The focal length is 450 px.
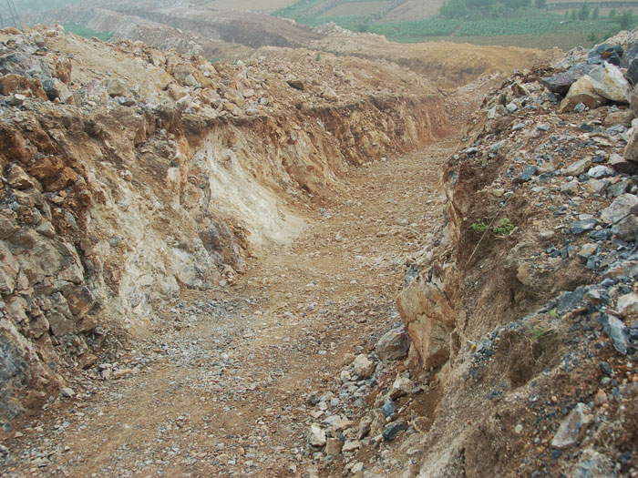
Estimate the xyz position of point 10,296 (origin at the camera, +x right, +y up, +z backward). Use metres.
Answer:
(-5.39, -1.00, -7.93)

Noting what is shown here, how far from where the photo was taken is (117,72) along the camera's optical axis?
14.5 m

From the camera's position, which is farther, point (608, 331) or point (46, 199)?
point (46, 199)

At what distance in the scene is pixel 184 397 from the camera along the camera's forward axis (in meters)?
8.37

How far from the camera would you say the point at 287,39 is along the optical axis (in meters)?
53.7

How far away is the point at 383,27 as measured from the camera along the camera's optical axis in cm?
7100

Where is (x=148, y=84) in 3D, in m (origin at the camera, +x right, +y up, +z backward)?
(-5.52, 5.00, -14.67)

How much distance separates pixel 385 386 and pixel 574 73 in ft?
22.5

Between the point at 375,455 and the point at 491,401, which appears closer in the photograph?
the point at 491,401

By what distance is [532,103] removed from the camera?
8680mm

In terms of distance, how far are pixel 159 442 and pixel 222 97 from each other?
1376 centimetres

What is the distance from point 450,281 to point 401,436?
7.51 feet

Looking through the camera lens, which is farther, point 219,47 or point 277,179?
point 219,47

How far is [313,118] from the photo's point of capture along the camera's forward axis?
22141 mm

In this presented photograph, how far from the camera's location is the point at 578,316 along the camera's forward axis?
4.01m

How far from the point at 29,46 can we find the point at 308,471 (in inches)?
520

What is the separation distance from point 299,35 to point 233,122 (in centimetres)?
4481

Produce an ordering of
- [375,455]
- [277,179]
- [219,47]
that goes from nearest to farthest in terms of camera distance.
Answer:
1. [375,455]
2. [277,179]
3. [219,47]

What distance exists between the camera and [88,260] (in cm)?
957

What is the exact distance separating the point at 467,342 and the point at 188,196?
979 cm

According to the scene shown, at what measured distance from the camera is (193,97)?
624 inches

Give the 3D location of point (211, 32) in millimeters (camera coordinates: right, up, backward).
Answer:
(-14815, 28622, -62875)

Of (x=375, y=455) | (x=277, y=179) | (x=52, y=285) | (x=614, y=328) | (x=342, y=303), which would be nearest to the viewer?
(x=614, y=328)
